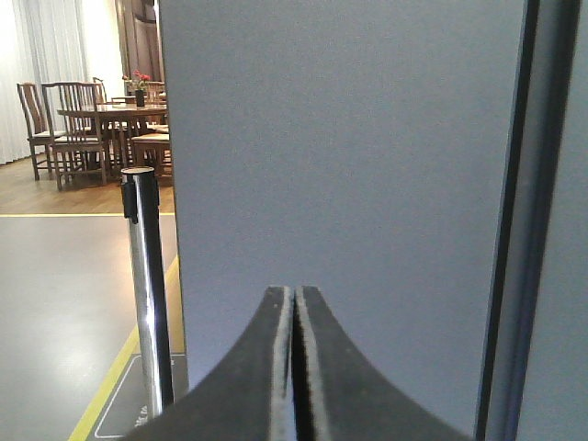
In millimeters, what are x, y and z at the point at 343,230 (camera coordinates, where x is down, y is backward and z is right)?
(29, -538, 60)

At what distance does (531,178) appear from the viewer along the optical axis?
509mm

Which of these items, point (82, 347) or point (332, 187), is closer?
point (332, 187)

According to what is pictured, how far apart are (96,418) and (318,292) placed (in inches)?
63.96

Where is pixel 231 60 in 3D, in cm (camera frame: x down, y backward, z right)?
(-15.4, -48.5, -6.5)

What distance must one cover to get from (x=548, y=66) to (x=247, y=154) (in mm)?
319

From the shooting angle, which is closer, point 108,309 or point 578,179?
point 578,179

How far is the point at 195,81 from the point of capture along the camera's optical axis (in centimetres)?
48.9

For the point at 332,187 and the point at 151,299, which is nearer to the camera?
the point at 332,187

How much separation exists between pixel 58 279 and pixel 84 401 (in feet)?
3.902

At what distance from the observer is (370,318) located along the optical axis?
1.874 feet

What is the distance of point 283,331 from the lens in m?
0.091

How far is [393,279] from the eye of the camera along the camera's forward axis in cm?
55.7

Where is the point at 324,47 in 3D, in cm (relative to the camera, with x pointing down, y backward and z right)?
(-16.6, -48.1, 3.4)

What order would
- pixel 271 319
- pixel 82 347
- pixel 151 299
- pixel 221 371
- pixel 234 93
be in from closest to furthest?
pixel 221 371, pixel 271 319, pixel 234 93, pixel 151 299, pixel 82 347

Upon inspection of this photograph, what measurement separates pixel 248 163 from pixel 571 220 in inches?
14.39

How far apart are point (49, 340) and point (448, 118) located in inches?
77.81

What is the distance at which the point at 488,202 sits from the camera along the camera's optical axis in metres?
0.530

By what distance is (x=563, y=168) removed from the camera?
499 mm

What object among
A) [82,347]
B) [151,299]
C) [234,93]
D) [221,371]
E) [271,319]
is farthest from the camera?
[82,347]

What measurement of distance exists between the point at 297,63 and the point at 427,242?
256mm

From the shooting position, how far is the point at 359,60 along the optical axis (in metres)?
0.484

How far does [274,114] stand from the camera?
0.499 metres
